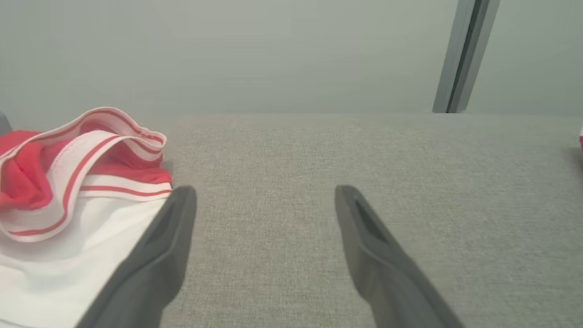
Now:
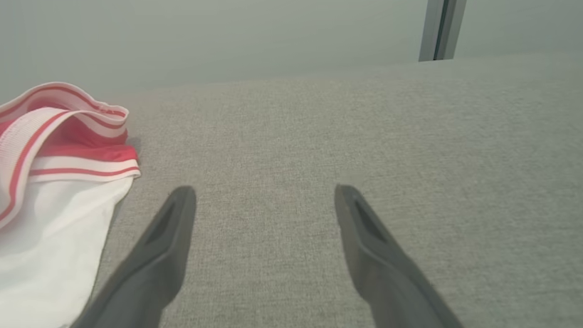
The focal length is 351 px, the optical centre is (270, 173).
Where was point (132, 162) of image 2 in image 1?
[166, 185]
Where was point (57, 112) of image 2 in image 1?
[108, 135]
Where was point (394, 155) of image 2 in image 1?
[405, 203]
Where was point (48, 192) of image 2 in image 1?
[93, 207]
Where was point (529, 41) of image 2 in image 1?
[540, 99]
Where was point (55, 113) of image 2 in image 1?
[106, 136]
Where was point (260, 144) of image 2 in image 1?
[283, 180]
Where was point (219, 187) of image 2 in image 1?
[245, 217]
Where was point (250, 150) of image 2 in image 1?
[274, 185]
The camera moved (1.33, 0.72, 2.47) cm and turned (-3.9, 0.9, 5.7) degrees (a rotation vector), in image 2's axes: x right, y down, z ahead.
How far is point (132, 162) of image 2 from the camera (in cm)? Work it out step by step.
In image 1: (166, 185)
Lens distortion: small
With the camera's turn undone = (166, 185) rotated by (3.9, -0.9, -5.7) degrees = (161, 172)
Disparity in x = 161 - 132 = 29 px
Pixels from centre = 161 - 270 = -109 px
Depth = (focal length · move right - pixels from centre · move ahead) / disparity = (351 · 1.33 - (-109) · 2.47) / 29 = (466.83 - (-269.23)) / 29 = 736.06 / 29 = 25.4 cm
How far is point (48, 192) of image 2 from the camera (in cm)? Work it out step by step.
In image 1: (93, 207)
Lens distortion: small
With the camera's turn undone = (93, 207) rotated by (3.9, -0.9, -5.7) degrees = (90, 201)
Disparity in x = 90 - 48 = 42 px
Pixels from centre = 90 - 270 = -180 px
Depth = (focal length · move right - pixels from centre · move ahead) / disparity = (351 · 1.33 - (-180) · 2.47) / 42 = (466.83 - (-444.6)) / 42 = 911.43 / 42 = 21.7 cm
